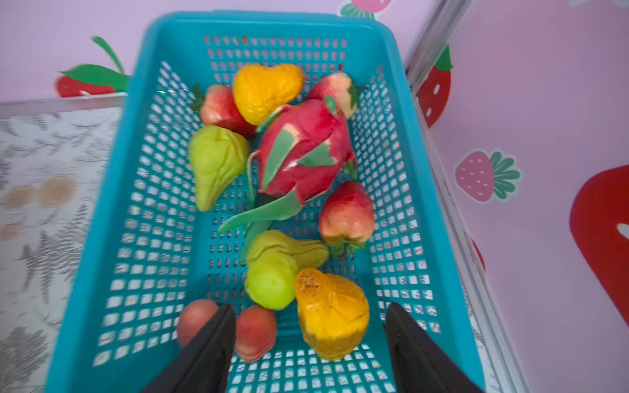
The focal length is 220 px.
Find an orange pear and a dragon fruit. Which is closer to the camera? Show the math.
Orange pear: pixel (333, 313), depth ≈ 17.4 cm
Dragon fruit: pixel (303, 153), depth ≈ 20.3 cm
Depths: 17.4 < 20.3
Closer: orange pear
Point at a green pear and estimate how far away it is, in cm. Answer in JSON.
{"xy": [275, 272], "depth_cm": 19.5}
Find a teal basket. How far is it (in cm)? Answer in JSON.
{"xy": [102, 238], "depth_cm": 15.3}
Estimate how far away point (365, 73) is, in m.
0.28
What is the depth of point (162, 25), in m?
0.23
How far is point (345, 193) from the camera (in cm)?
24.0
